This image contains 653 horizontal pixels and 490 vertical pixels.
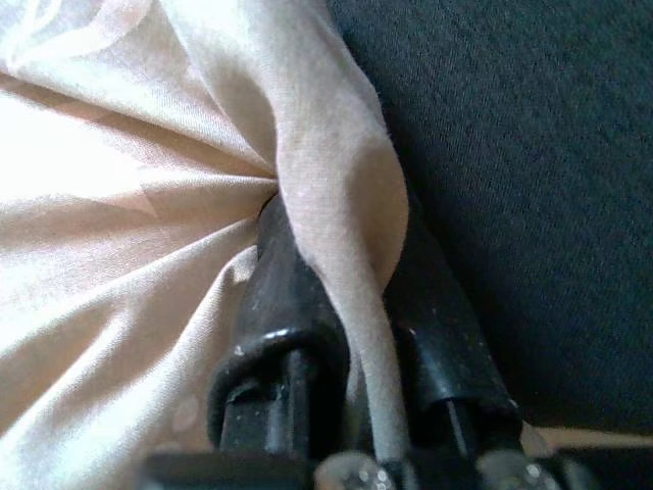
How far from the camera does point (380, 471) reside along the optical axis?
53mm

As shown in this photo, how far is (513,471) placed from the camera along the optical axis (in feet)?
0.175

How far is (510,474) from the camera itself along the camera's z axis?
53 millimetres

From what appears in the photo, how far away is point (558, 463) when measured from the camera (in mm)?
54

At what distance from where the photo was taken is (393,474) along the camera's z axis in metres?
0.053

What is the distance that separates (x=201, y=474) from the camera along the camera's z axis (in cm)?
4.8

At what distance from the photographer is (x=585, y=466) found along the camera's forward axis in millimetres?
54

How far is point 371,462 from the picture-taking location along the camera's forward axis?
5.4 centimetres
